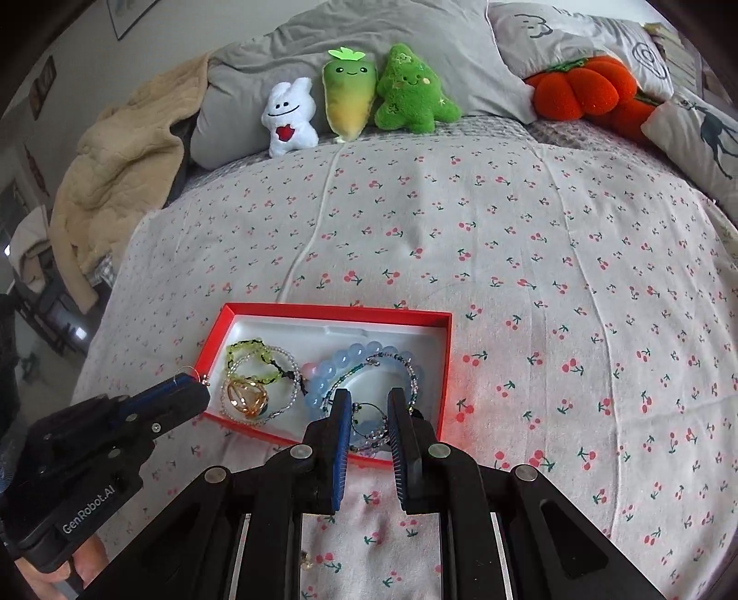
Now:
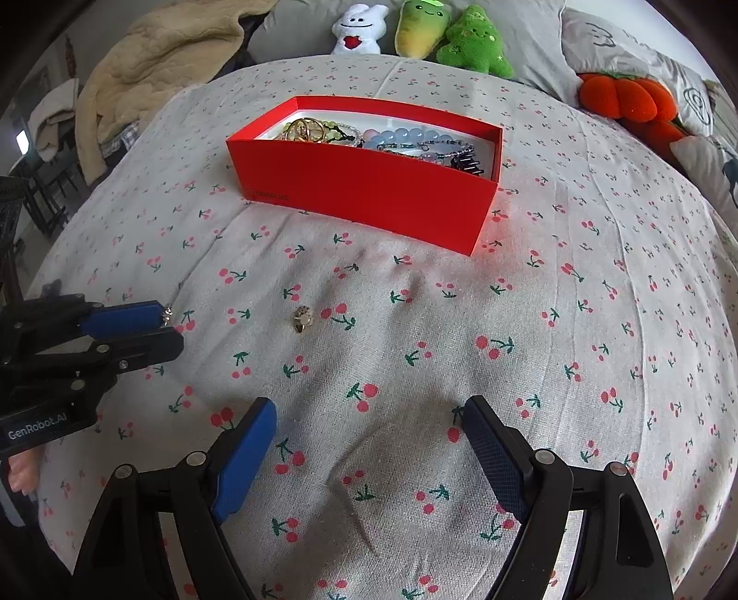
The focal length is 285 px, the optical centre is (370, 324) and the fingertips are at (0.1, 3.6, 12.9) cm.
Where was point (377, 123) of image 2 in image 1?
[314, 334]
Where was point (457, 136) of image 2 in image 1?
[403, 339]
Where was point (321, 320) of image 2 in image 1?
[317, 564]
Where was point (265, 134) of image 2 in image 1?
[212, 374]
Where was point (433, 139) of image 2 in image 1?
[377, 352]
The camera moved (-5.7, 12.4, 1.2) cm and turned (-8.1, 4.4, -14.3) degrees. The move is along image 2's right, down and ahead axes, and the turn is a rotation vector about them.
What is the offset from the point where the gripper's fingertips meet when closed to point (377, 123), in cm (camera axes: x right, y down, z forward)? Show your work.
In image 1: (314, 334)
Lens distortion: too large to triangulate
Depth ≈ 18.2 cm
Right of the camera ≈ 0.5 cm
Down from the camera ≈ -15.7 cm
From the fingertips = (right, down, depth) − fingertips = (0.5, -15.7, 18.2) − (0.1, 3.6, 12.9) = (0.4, -19.3, 5.3) cm
Is that point where the fingertips would close? no
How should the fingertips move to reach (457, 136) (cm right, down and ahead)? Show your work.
In image 1: (403, 339)
Lens distortion: too large to triangulate
Depth ≈ 16.9 cm
Right of the camera ≈ 6.4 cm
Down from the camera ≈ -13.9 cm
From the fingertips = (right, down, depth) − fingertips = (6.4, -13.9, 16.9) − (0.1, 3.6, 12.9) = (6.3, -17.5, 4.0) cm
Is that point where the fingertips would close? no
